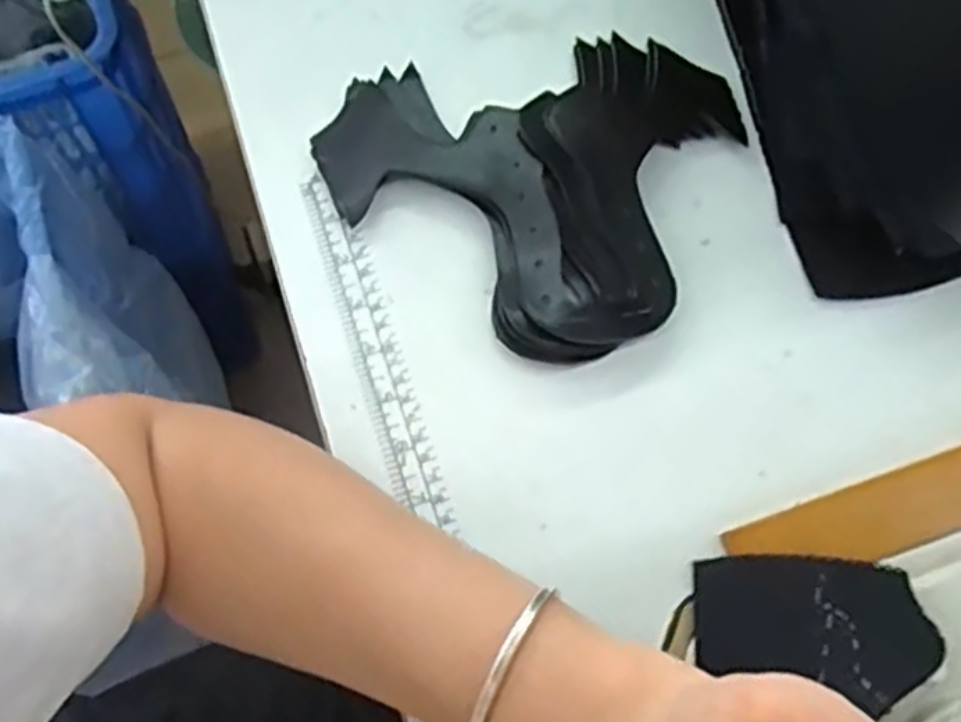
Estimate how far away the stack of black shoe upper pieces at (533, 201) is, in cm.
47.2
